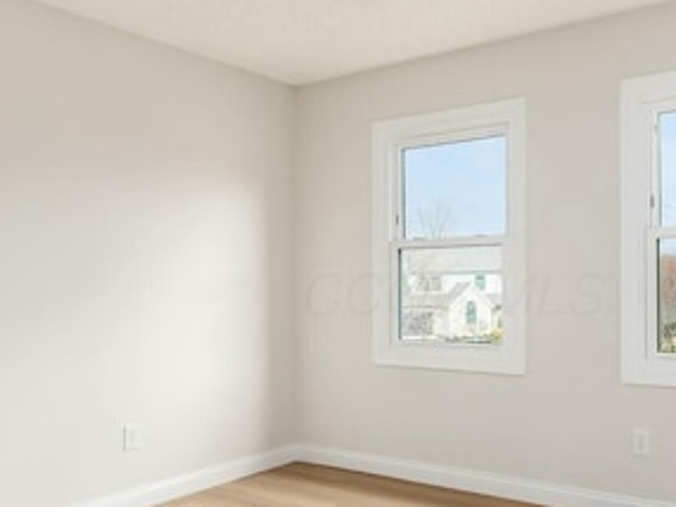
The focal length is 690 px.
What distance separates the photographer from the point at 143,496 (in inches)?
152

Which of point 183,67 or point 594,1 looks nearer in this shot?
point 594,1

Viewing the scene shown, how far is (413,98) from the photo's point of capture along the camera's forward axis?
4.20m

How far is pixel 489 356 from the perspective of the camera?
377cm

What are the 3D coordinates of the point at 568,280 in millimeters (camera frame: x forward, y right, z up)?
(3438, 1214, -143)

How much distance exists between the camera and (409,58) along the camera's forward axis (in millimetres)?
4172

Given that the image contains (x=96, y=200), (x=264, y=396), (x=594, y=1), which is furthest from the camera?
(x=264, y=396)

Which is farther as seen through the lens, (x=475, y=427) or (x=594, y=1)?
(x=475, y=427)

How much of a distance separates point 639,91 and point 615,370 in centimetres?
139

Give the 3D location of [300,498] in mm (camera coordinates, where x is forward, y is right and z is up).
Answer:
(3835, -189, -1373)

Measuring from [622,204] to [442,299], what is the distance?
129 centimetres

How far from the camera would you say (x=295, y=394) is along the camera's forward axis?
475 centimetres

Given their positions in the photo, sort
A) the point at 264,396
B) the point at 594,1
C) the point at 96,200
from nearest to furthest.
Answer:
the point at 594,1
the point at 96,200
the point at 264,396

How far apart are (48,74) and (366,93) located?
5.80 ft

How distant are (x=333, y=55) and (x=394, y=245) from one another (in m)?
1.18

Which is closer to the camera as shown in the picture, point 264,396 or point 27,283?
point 27,283

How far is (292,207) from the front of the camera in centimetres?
480

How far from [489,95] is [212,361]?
7.42 feet

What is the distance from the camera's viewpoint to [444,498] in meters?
3.69

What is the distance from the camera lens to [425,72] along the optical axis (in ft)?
13.6

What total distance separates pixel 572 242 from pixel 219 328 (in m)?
2.18

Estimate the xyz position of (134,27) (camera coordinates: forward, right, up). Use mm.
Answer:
(3875, -1016, 1166)

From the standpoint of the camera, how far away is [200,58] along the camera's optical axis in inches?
169
